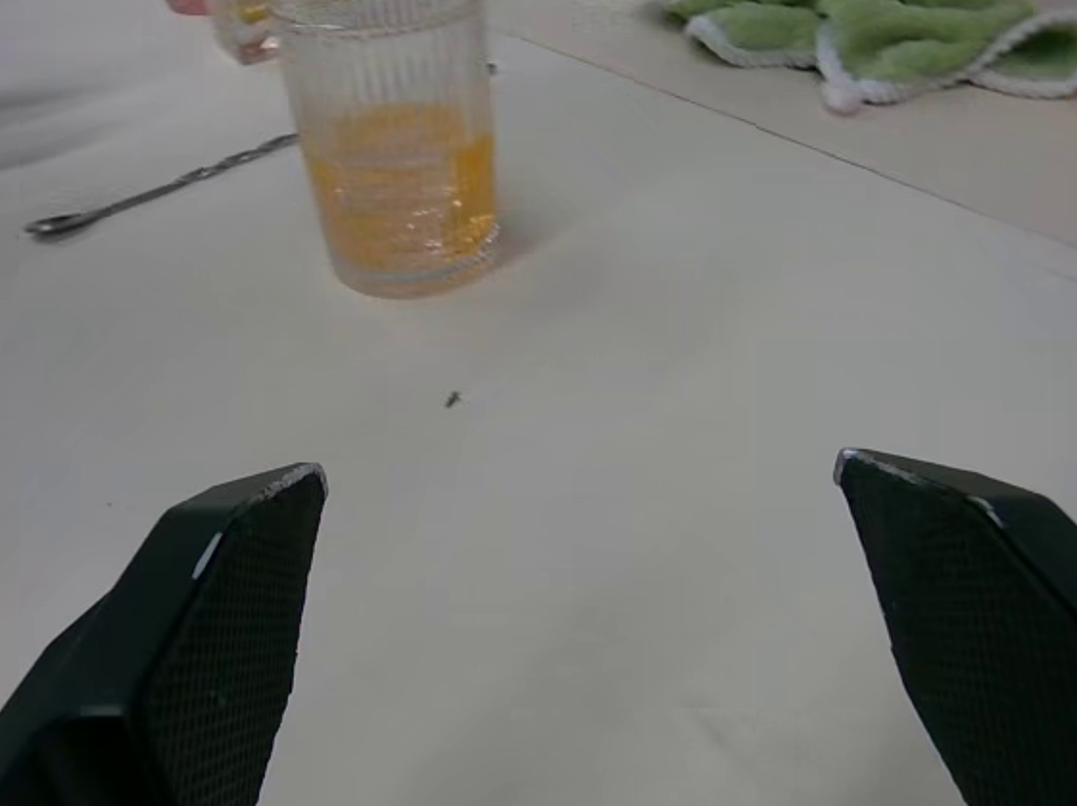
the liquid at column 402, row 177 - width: 6.2 centimeters
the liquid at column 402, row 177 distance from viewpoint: 24.5 centimeters
